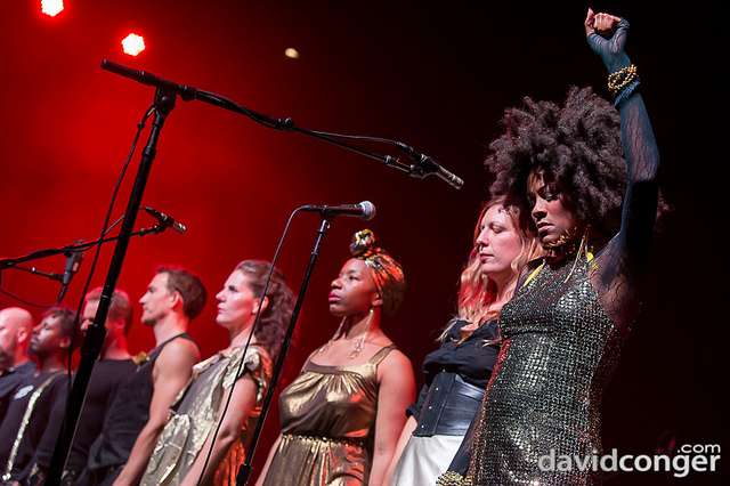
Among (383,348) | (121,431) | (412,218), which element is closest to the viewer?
(383,348)

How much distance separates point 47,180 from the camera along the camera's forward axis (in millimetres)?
7098

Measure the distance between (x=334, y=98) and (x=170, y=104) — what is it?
13.9 ft

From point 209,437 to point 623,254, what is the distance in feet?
9.63

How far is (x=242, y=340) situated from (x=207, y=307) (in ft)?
9.12

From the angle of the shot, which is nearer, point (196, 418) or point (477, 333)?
point (477, 333)

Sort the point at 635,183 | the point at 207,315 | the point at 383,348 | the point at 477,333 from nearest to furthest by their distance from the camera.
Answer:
the point at 635,183, the point at 477,333, the point at 383,348, the point at 207,315

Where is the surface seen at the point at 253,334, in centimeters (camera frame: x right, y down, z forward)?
(-74, 61, 449)

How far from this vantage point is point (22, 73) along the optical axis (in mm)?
6500

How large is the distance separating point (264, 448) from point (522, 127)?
15.5 feet

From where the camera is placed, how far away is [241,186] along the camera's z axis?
23.3 feet

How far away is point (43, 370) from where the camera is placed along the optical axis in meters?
6.39

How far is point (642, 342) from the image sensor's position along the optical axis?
3.57 metres

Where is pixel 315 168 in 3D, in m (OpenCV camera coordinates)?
(-0.48, -0.72, 6.50)

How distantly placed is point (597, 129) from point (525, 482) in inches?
41.2

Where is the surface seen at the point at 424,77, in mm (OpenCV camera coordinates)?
(497, -1378, 5586)

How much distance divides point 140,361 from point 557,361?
4.26 metres

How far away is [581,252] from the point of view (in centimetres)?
198

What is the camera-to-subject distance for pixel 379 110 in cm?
589

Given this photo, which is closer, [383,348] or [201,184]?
[383,348]

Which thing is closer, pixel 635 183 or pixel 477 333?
pixel 635 183

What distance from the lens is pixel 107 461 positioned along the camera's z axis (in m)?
4.62

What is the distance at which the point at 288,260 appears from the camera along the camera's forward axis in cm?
652
